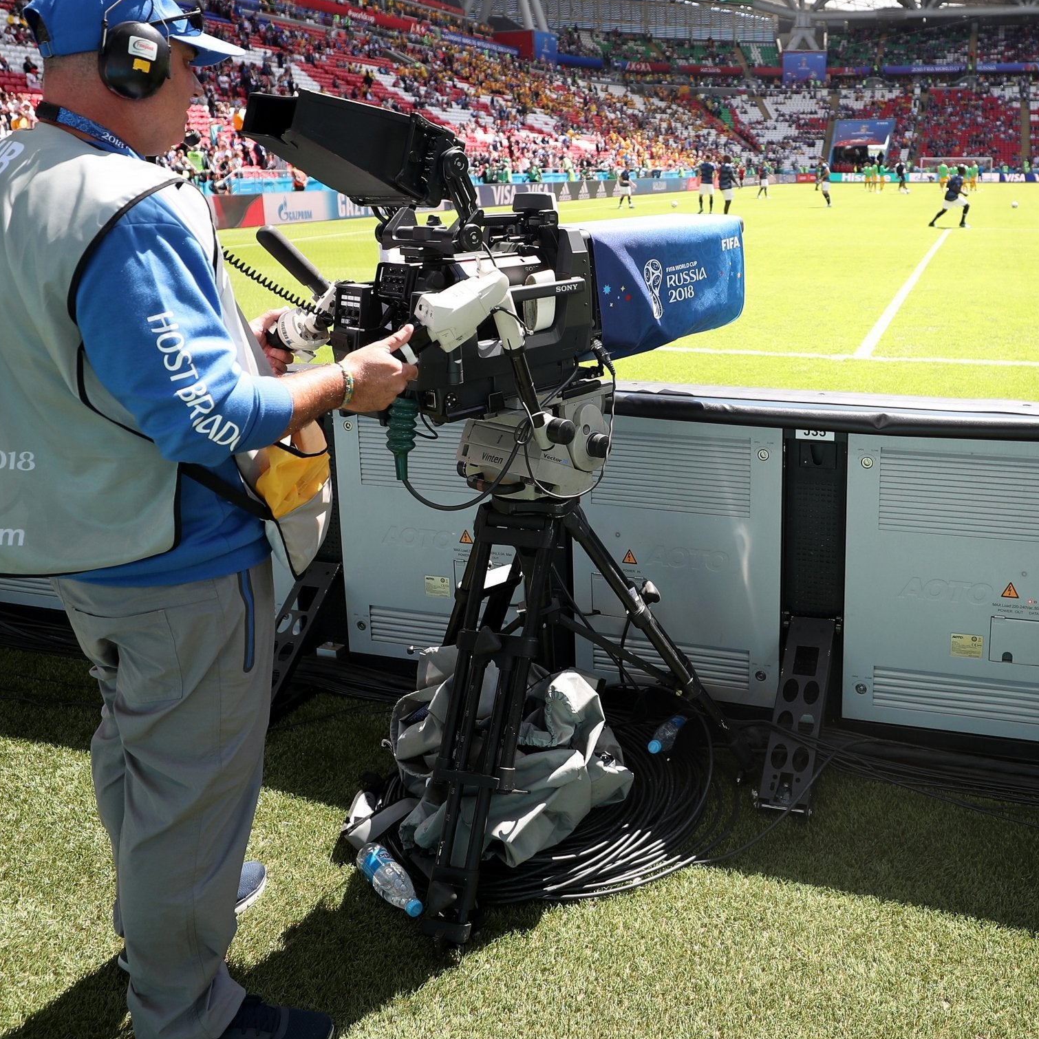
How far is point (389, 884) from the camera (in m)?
2.734
